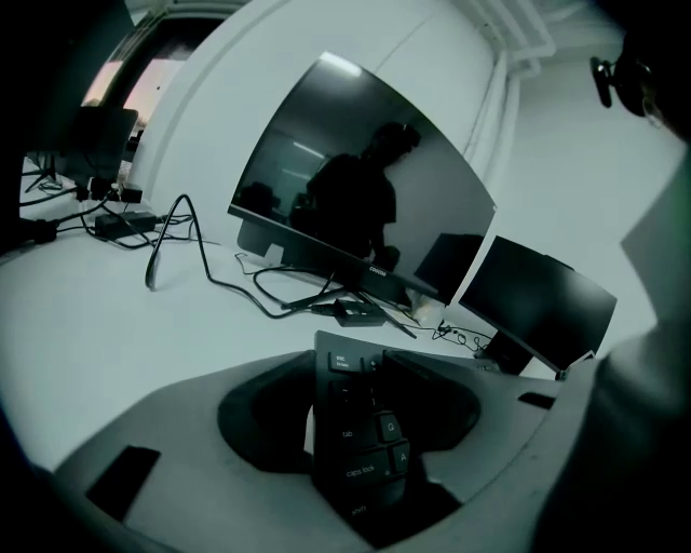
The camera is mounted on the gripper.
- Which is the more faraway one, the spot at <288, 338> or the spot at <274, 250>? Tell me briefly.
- The spot at <274, 250>, by depth.
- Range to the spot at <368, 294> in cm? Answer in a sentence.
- The camera is 47.7 cm from the spot at <368, 294>.
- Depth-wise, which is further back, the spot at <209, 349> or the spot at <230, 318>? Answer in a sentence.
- It's the spot at <230, 318>.
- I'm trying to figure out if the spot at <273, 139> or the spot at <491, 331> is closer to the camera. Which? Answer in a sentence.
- It's the spot at <273, 139>.
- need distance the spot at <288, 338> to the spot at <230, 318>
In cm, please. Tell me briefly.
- Somewhere around 8.1 cm.
